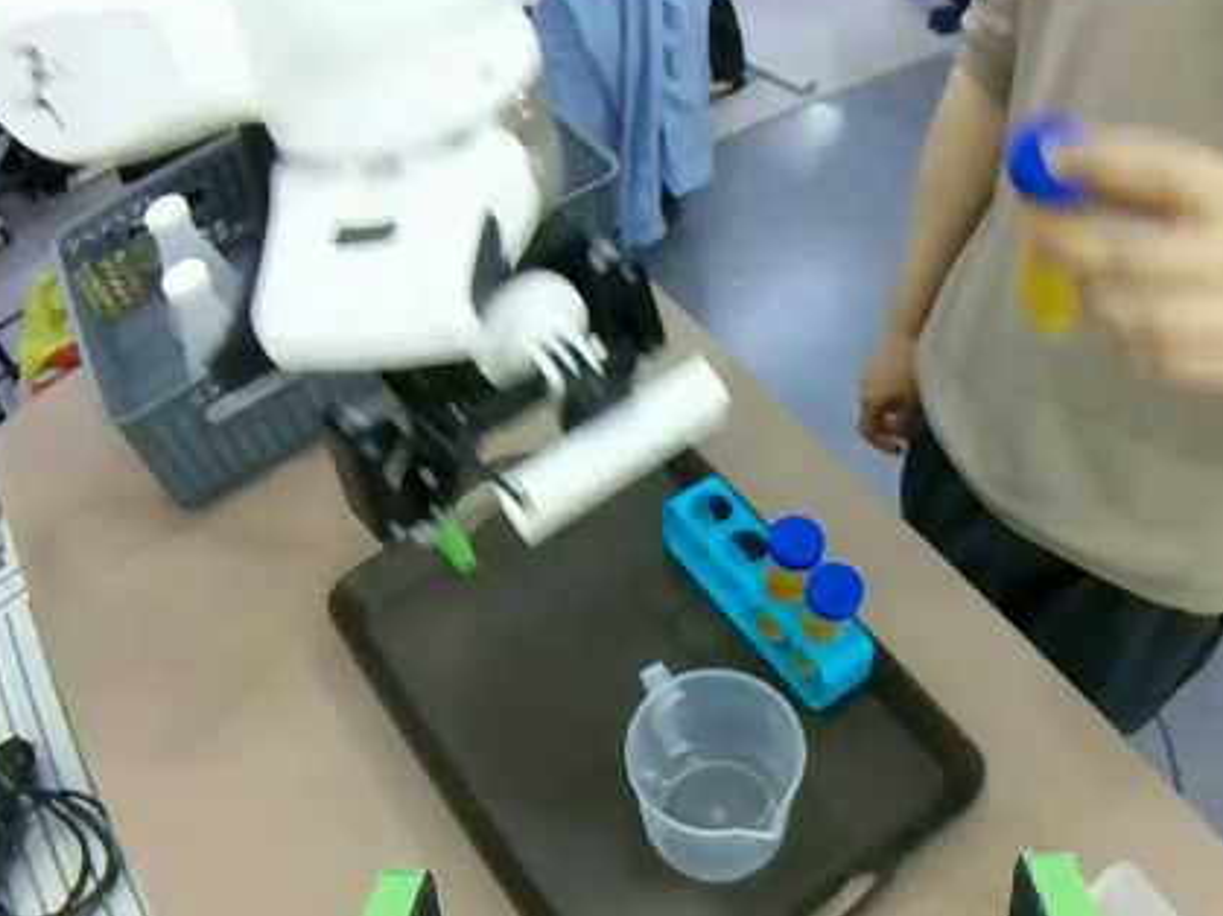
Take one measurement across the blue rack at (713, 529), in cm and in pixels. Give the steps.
True size: about 17.4 cm
Opposite edges: (677, 496), (854, 687)
Apparent size = sqrt((854 - 677)^2 + (687 - 496)^2) = 260 px
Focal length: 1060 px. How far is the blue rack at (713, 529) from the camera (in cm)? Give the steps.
Distance = focal length * true size / apparent size = 1060 * 17.4 / 260 = 70.9 cm
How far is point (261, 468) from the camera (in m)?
0.806
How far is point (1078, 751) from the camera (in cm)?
67.0
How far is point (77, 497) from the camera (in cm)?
80.7
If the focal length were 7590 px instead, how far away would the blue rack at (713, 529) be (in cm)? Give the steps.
Distance = focal length * true size / apparent size = 7590 * 17.4 / 260 = 507.9 cm
